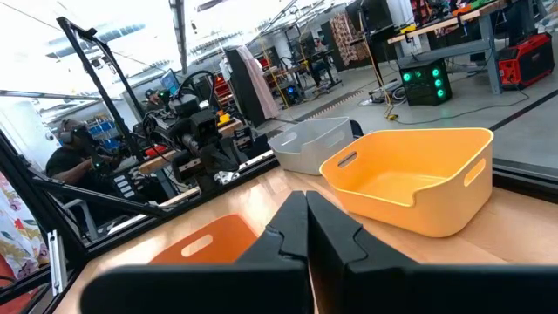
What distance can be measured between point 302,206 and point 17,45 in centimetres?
519.6

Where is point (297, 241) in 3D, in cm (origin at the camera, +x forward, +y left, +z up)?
(6.6, -0.5, -2.0)

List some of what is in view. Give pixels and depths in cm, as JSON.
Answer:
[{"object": "desk", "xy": [448, 21], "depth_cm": 258.7}]

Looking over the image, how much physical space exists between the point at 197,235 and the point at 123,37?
16.022 feet

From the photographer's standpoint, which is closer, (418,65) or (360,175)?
(360,175)

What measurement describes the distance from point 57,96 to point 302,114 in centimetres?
377.3

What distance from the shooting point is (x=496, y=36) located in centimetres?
284.3

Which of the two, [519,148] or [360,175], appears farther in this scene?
[519,148]

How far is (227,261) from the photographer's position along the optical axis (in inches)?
16.50

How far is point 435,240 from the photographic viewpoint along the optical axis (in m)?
0.320

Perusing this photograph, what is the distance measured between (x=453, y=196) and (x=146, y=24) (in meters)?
5.044

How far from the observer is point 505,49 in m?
2.548

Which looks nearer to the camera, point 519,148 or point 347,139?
point 347,139

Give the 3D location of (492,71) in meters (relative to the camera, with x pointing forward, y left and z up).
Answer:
(2.627, -1.998, 0.807)

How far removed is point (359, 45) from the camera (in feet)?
16.803

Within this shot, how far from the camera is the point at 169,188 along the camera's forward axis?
2.053 metres

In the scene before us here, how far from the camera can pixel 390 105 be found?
3772 millimetres

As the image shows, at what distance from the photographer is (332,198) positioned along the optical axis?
1.637 feet
